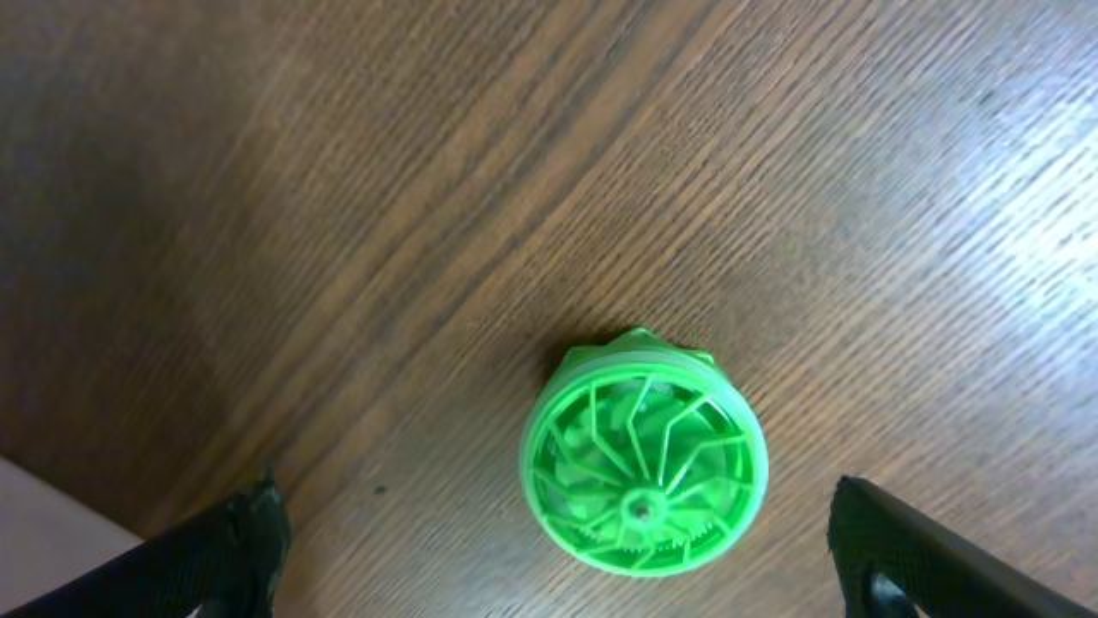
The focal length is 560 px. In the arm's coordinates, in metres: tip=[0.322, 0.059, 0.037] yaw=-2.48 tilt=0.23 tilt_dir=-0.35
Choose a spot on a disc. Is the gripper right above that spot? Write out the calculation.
Disc: pixel (644, 450)
Where the gripper would land: (556, 450)
Gap right in the image ~ 0.018 m
Gap up in the image ~ 0.002 m
Image right, in the arm's axes = (cos(yaw), sin(yaw)) = (cos(-2.48), sin(-2.48)) = (-0.789, -0.614)
Image up, in the arm's axes = (-sin(yaw), cos(yaw)) = (0.614, -0.789)
Move = gap right * image right + gap up * image up = 0.018 * (-0.789, -0.614) + 0.002 * (0.614, -0.789) = (-0.013, -0.013) m
Goal = tip + move = (0.322, 0.059) + (-0.013, -0.013) = (0.309, 0.046) m
Distance to move = sqrt((-0.013)**2 + (-0.013)**2) = 0.018 m
Lined up (within 0.02 m)? 0.018 < 0.02, so yes
